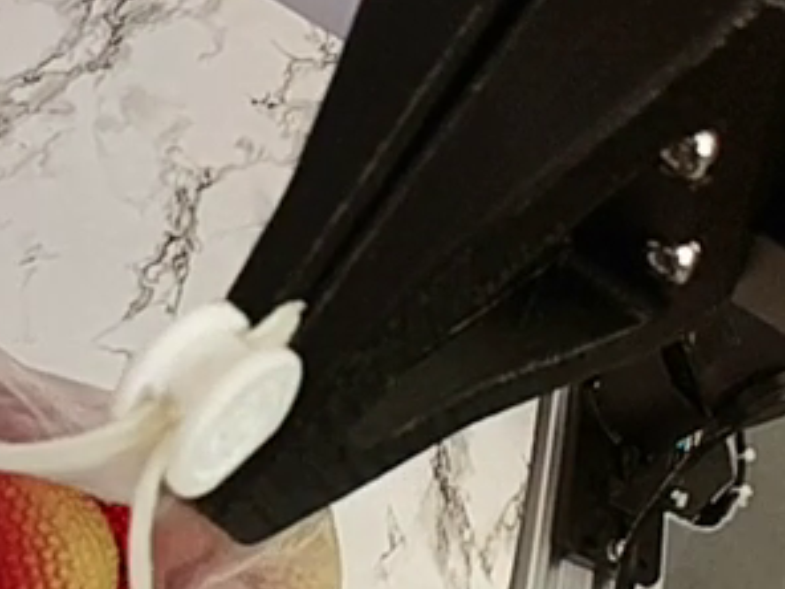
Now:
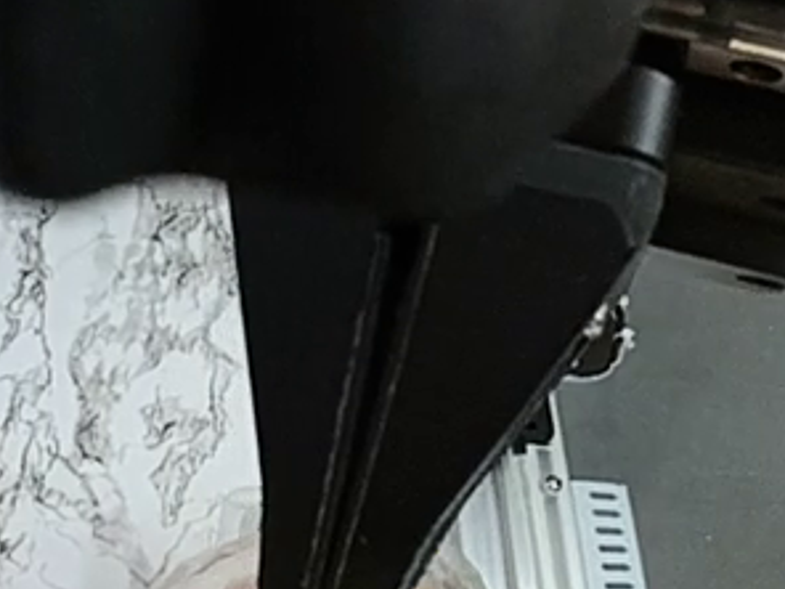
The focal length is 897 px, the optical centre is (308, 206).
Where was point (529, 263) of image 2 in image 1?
moved
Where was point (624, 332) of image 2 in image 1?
[742, 489]
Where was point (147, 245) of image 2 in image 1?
hidden
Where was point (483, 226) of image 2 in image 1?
moved
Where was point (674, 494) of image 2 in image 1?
out of view
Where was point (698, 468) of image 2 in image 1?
out of view
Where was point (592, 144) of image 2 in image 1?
moved
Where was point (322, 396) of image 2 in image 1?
moved
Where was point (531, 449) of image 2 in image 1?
out of view
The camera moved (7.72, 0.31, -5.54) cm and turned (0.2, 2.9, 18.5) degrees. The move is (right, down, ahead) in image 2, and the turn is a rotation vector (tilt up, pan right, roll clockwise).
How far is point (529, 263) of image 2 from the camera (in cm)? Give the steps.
In image 1: it moved, so can't triangulate
Depth by eye: about 8.6 cm
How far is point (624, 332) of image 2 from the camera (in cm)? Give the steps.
In image 1: (742, 489)
Lens distortion: too large to triangulate
Depth by eye: about 55.8 cm
